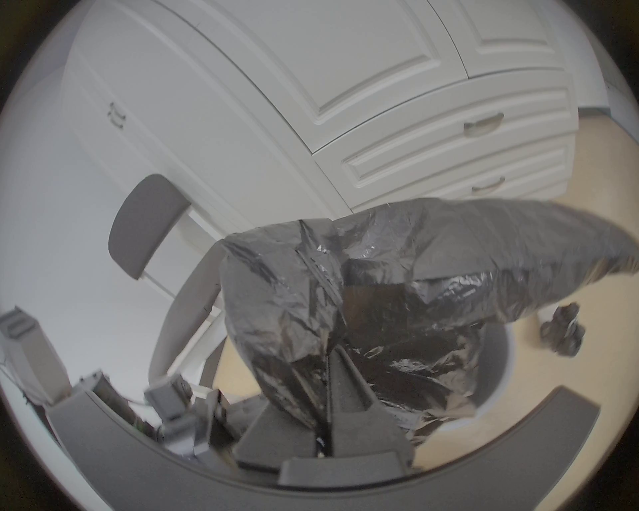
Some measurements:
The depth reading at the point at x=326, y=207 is 0.50 m.
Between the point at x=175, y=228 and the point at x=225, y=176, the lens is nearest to the point at x=225, y=176.
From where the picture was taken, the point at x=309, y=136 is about 0.34 m away.
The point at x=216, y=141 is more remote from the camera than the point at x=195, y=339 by 0.08 m.
